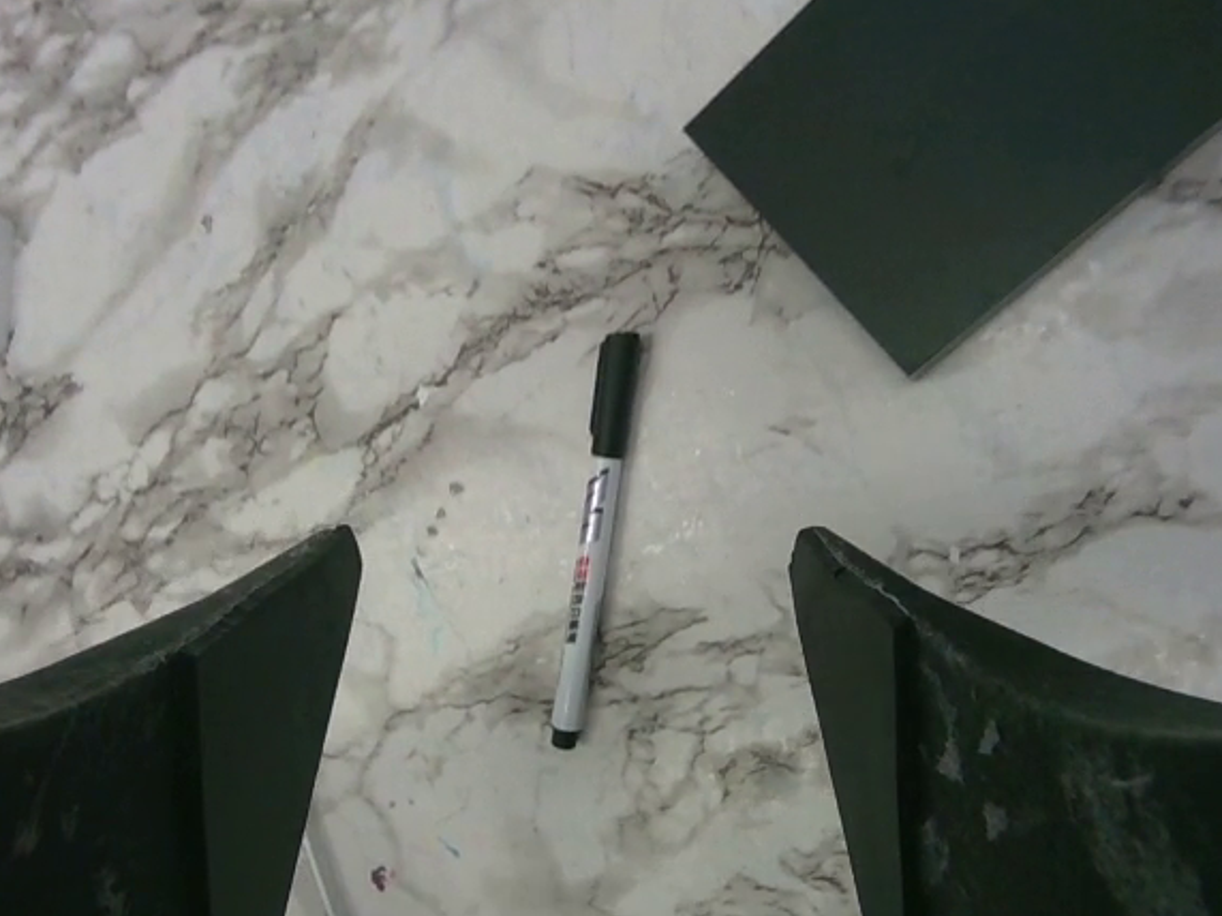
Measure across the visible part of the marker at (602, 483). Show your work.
Real size ≈ 13.9 cm
Opposite edges: (569, 747), (621, 335)
Size in pixels = sqrt((621 - 569)^2 + (747 - 335)^2) = 415 px
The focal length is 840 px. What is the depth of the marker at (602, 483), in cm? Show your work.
Depth = focal length * real size / size in pixels = 840 * 13.9 / 415 = 28.1 cm
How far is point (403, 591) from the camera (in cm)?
31.7
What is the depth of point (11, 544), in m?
0.404
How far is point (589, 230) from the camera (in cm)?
28.8
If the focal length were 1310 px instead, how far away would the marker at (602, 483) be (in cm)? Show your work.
Depth = focal length * real size / size in pixels = 1310 * 13.9 / 415 = 43.9 cm
